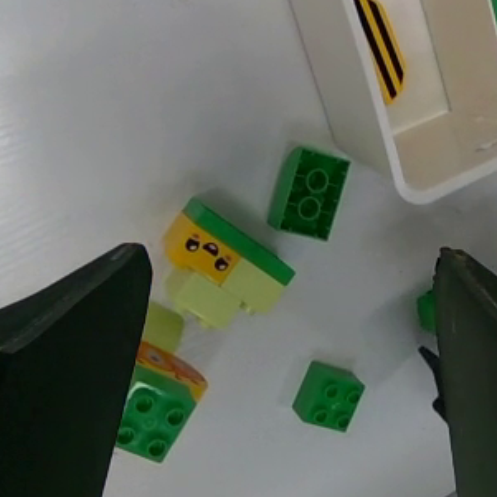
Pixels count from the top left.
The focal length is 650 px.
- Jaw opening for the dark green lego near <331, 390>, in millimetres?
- About 36 millimetres across.
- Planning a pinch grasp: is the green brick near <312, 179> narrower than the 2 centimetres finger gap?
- no
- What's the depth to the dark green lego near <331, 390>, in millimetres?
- It's about 388 millimetres away.
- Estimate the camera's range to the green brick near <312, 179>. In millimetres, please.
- Around 365 millimetres.
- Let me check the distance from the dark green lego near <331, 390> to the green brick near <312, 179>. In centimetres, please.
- About 12.9 centimetres.
